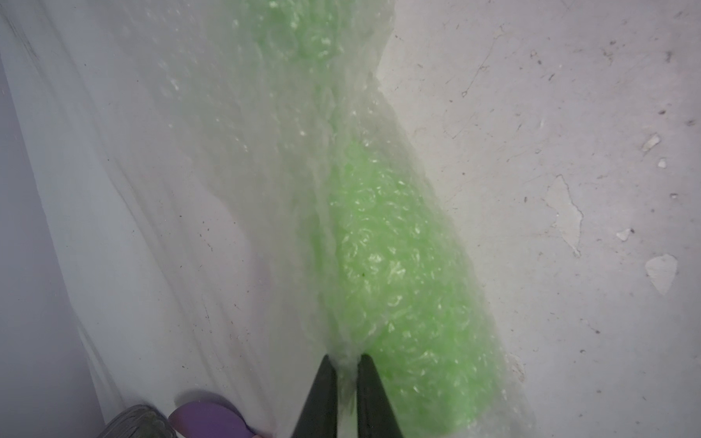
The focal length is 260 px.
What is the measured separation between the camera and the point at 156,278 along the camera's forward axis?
11.31 inches

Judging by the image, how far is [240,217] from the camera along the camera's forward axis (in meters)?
0.217

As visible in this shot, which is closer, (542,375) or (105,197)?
(542,375)

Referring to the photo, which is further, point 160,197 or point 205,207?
point 160,197

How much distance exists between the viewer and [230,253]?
23.3 centimetres

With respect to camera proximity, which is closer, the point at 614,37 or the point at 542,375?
the point at 614,37

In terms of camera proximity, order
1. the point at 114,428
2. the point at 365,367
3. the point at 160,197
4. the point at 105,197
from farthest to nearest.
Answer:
the point at 114,428 → the point at 105,197 → the point at 160,197 → the point at 365,367

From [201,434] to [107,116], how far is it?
0.333 meters

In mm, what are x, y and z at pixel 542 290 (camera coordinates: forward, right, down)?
(144, 106, 37)

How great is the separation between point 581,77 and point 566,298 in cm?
10.3

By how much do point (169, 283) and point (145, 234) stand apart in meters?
0.054

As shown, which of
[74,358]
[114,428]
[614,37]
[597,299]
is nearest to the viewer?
[614,37]

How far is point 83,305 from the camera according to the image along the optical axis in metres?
0.374

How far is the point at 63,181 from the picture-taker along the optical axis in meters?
0.320

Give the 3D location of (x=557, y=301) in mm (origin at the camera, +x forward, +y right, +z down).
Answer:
(142, 112, 42)

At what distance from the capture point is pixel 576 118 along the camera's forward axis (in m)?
0.123

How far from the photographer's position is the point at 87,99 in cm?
26.6

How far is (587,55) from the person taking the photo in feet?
0.382

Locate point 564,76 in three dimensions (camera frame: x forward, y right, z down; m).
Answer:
(0.121, 0.099, -0.062)

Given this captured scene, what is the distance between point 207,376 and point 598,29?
1.310ft

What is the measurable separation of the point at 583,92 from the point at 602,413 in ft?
0.533

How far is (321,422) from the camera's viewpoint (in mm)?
64

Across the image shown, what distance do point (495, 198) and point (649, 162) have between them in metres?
0.062
